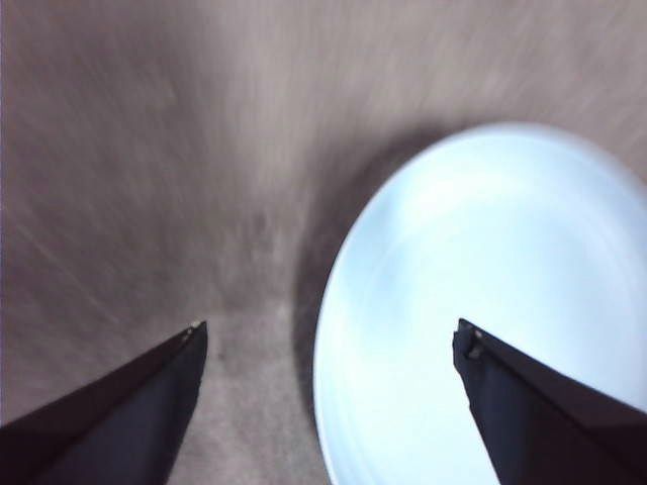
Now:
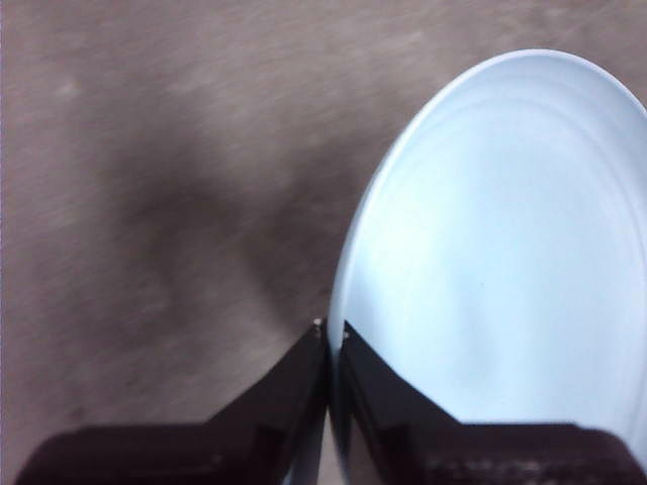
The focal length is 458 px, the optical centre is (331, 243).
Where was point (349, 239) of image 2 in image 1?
moved
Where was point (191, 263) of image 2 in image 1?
[314, 203]
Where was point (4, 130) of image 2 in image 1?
out of view
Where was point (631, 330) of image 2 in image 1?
out of view
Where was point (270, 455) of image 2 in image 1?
on the gripper
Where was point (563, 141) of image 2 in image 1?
out of view
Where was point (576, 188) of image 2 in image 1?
out of view
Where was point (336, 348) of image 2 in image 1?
on the gripper
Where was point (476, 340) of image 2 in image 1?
out of view
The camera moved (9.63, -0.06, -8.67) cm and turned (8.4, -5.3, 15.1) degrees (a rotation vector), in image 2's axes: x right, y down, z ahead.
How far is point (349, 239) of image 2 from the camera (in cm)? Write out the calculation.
Match in image 1: it moved, so can't triangulate
Depth by eye ~ 12.1 cm
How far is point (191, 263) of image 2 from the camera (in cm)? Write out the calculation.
Match in image 1: (314, 203)
Lens distortion: small
With the camera's turn undone = (314, 203) rotated by (-8.4, 5.3, -15.1) degrees = (355, 270)
Parallax in x = 355 - 191 = 164 px
Pixels from centre = 355 - 331 = 24 px
Depth = (focal length * move right - pixels from centre * move ahead) / parallax = (458 * 9.63 - 24 * (-8.67)) / 164 = (4410.54 - (-208.08)) / 164 = 4618.62 / 164 = 28.2 cm
